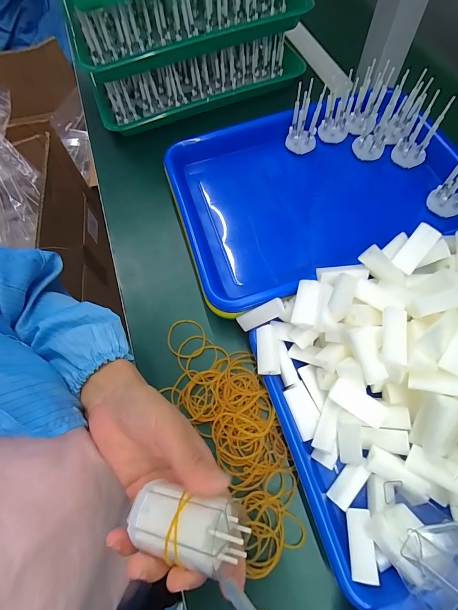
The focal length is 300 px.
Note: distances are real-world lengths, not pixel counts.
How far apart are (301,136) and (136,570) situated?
1.469 feet

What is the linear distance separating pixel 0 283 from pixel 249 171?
0.33 meters

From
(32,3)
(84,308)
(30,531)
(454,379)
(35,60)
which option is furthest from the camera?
(32,3)

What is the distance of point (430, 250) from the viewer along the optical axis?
0.908 feet

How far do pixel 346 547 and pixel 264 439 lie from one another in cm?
9.8

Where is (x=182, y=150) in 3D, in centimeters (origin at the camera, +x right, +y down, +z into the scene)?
(-6.0, -19.9, 39.1)

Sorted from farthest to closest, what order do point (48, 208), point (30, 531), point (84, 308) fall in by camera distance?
point (48, 208), point (84, 308), point (30, 531)

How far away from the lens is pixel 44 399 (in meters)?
0.20

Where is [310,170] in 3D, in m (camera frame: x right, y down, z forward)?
(0.113, -0.186, 0.419)

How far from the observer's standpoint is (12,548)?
0.17m

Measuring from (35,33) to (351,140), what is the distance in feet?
3.38

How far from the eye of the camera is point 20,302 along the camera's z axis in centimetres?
28.6

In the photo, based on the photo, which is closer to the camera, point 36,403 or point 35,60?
point 36,403

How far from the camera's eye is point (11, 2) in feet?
2.64

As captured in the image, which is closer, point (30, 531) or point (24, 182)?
point (30, 531)

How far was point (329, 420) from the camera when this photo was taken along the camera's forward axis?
261 mm

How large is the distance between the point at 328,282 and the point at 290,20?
39.3 centimetres

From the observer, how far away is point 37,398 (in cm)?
19.9

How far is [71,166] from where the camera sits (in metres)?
0.66

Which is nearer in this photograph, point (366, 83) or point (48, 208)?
point (366, 83)

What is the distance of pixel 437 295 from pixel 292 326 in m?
0.12

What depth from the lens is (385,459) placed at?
250 millimetres

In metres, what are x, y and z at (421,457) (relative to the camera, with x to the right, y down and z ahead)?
(0.153, 0.121, 0.240)
